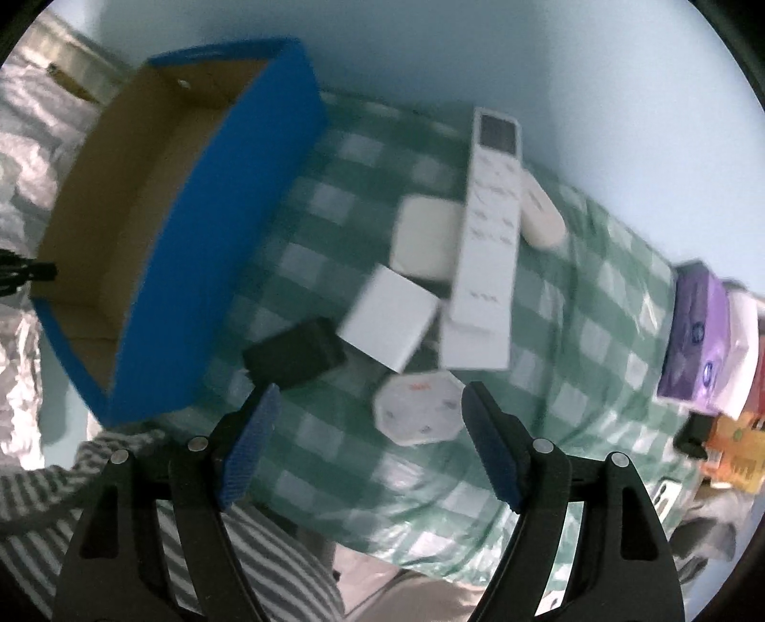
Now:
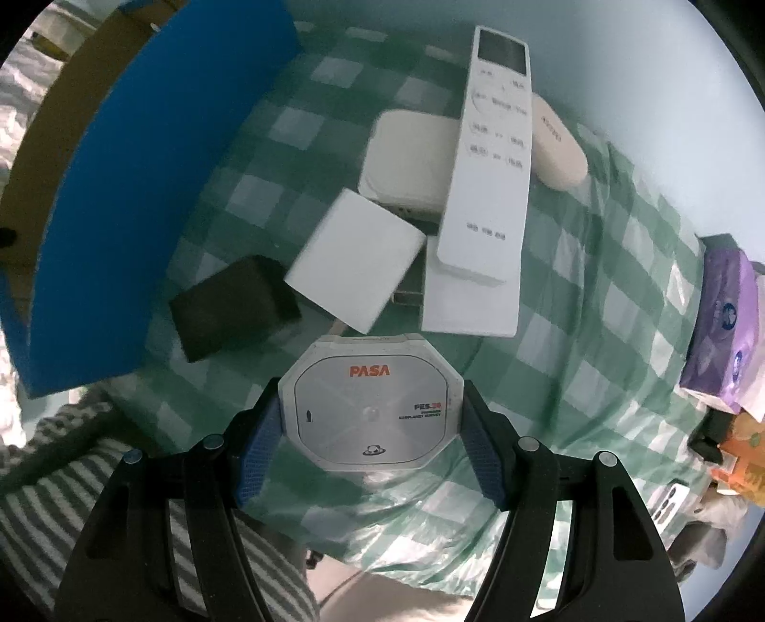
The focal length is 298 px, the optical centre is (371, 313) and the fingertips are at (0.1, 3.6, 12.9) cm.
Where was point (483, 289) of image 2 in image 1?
[482, 337]
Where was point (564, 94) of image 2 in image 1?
[548, 159]
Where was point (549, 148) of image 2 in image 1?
[533, 217]
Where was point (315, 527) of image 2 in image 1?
[355, 529]
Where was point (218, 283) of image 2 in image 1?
[291, 337]
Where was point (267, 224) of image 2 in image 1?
[314, 286]
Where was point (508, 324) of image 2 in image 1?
[502, 361]
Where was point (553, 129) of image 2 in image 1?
[537, 201]
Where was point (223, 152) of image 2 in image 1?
[269, 222]
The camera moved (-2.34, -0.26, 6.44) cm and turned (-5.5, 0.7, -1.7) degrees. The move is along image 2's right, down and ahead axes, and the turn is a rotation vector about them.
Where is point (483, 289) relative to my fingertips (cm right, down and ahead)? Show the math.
In image 1: (482, 337)
Lens distortion: too large to triangulate
Depth ≈ 14.0 cm
Right of the camera ≈ 5.5 cm
Down from the camera ≈ -1.2 cm
Offset = (right, down, depth) - fingertips = (5.5, -1.2, 14.0) - (0.1, 3.6, 12.9) = (5.4, -4.8, 1.1) cm
Would closing now pinch that exact spot? no
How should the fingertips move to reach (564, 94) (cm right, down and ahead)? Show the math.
In image 1: (548, 159)
Lens distortion: too large to triangulate
Depth ≈ 14.9 cm
Right of the camera ≈ 15.5 cm
Down from the camera ≈ -17.5 cm
Offset = (right, down, depth) - fingertips = (15.5, -17.5, 14.9) - (0.1, 3.6, 12.9) = (15.4, -21.1, 2.0) cm
Would closing now pinch that exact spot? no
